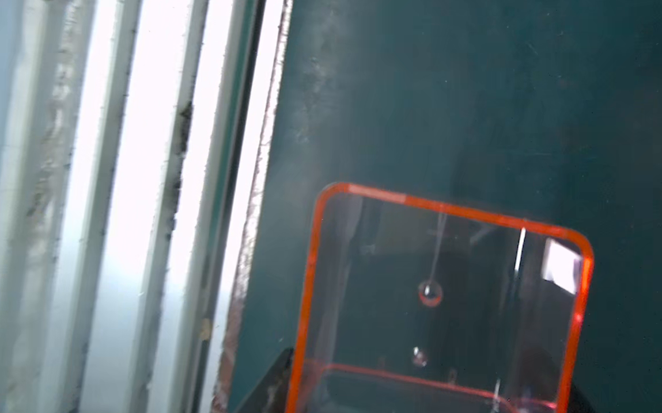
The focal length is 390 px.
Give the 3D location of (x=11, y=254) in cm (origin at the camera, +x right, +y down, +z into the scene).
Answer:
(-13.6, 1.7, 20.3)

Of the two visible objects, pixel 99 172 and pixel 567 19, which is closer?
pixel 567 19

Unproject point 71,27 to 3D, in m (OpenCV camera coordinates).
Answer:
(-0.110, -0.074, 0.185)

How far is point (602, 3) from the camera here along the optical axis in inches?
5.65

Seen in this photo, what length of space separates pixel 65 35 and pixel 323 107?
0.12m

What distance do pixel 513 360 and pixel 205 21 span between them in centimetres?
17.4

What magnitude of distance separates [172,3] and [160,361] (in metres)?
0.15

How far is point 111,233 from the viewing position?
0.648ft

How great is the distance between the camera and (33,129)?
0.636 ft

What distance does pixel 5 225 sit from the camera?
0.663 feet

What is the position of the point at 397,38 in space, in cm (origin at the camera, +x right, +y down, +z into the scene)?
(3.0, -7.0, 16.3)

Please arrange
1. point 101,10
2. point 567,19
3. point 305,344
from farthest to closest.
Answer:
1. point 101,10
2. point 567,19
3. point 305,344

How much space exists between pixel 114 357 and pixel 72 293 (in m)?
0.03

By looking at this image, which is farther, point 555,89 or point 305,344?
point 555,89

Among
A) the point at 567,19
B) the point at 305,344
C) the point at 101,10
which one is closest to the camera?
the point at 305,344

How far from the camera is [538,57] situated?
0.15 meters

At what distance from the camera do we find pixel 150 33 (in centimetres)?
18.1

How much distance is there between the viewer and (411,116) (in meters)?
0.17

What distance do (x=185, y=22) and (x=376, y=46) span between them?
0.09 metres

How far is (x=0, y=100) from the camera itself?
0.20m

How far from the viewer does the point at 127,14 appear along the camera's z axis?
181 mm

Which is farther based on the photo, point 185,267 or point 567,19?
point 185,267

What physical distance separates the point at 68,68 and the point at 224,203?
0.282ft
